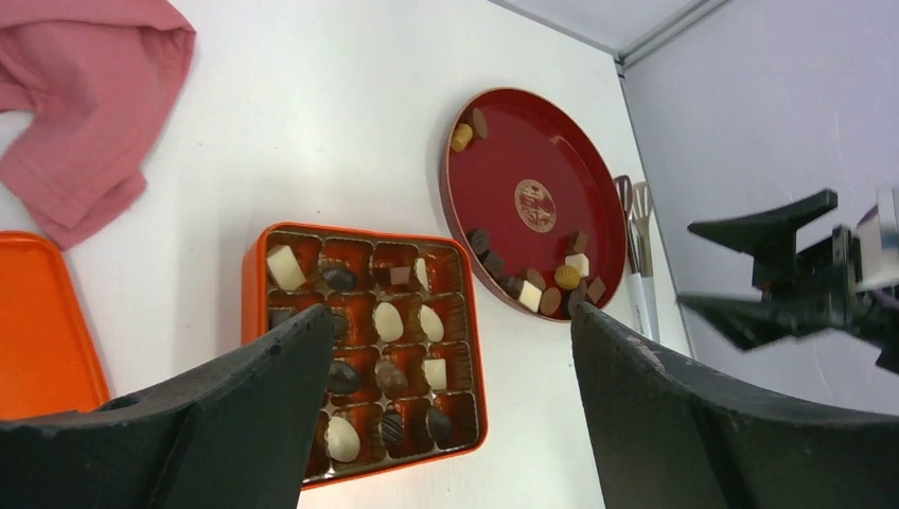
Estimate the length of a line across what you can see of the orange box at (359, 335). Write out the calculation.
Physical span ≈ 18.3 cm
Opposite edges: (348, 229), (374, 473)
Span in pixels = √((374 - 348)² + (473 - 229)²) = 245 px
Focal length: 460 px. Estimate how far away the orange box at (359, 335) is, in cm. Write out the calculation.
Depth = focal length · physical span / span in pixels = 460 · 18.3 / 245 = 34.4 cm
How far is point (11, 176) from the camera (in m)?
0.28
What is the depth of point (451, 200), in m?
0.47
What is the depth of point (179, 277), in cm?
33.3
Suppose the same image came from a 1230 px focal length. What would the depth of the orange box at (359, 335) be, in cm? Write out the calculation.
Depth = focal length · physical span / span in pixels = 1230 · 18.3 / 245 = 91.9 cm
